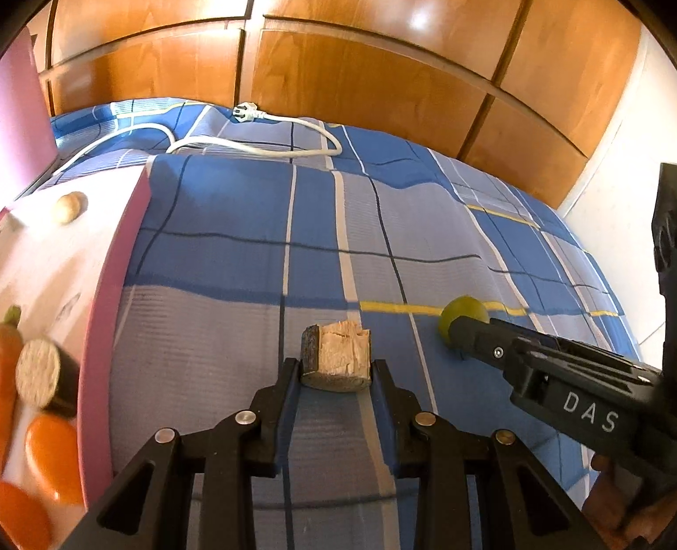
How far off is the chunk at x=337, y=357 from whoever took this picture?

10.7 cm

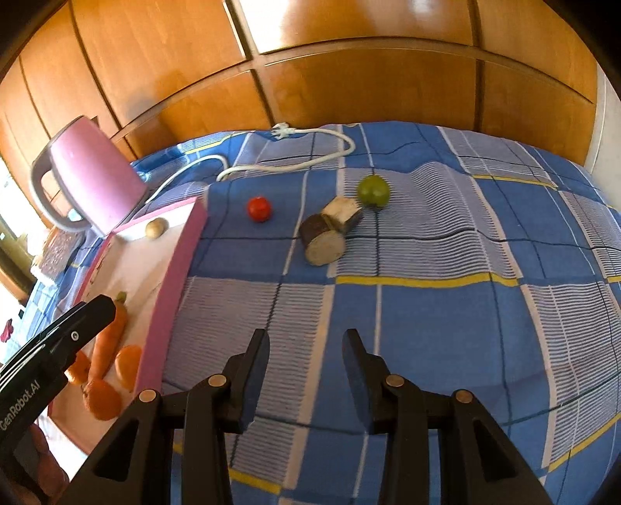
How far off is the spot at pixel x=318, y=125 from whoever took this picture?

37.7 cm

